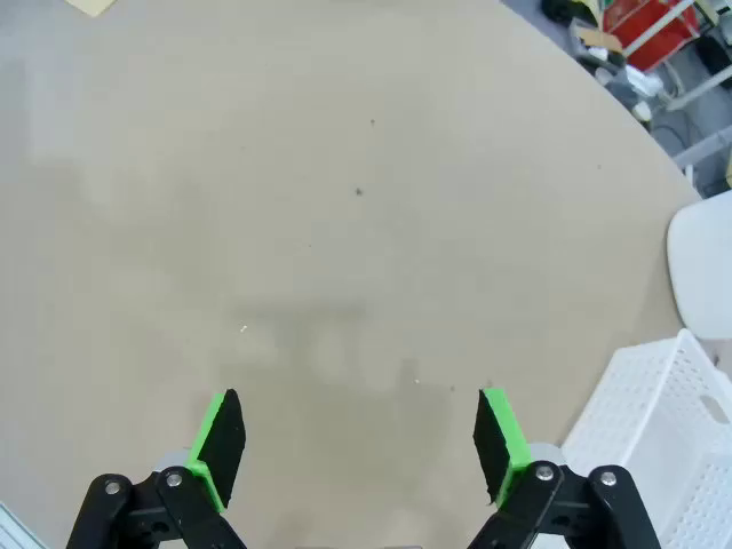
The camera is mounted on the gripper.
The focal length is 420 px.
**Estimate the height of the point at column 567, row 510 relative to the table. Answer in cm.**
It's 17.4 cm up.

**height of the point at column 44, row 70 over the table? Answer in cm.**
Its height is 0.0 cm.

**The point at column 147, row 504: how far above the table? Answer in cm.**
It's 15.6 cm up.

